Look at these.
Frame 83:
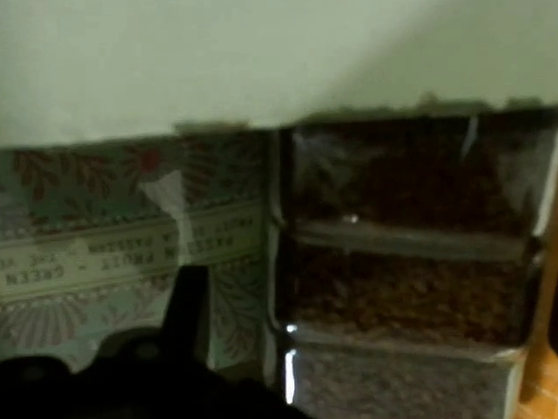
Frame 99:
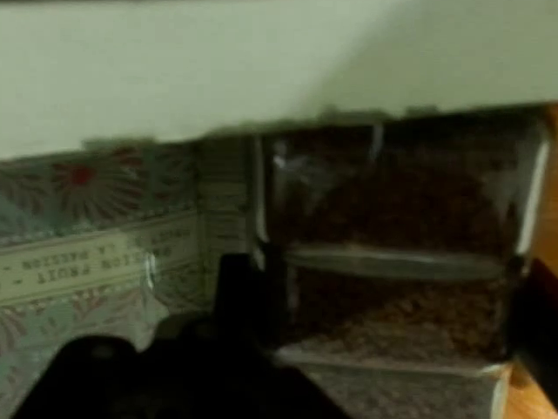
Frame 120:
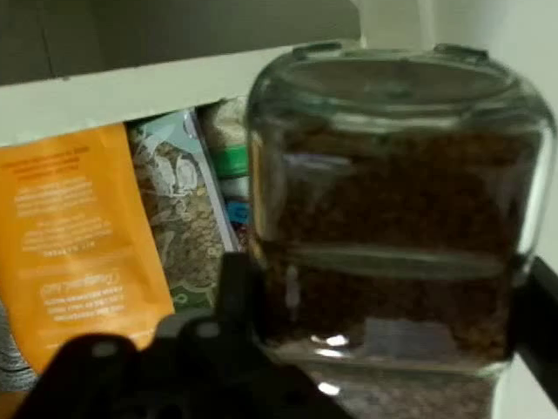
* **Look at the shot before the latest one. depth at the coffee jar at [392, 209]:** 12.1 cm
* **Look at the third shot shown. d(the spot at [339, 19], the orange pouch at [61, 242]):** 26.6 cm
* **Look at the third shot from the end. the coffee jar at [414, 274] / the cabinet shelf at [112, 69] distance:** 7.6 cm
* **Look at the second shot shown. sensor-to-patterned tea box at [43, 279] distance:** 15.4 cm
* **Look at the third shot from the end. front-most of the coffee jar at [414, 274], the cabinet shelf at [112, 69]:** the cabinet shelf
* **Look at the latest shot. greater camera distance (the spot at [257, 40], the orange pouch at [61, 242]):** the spot at [257, 40]
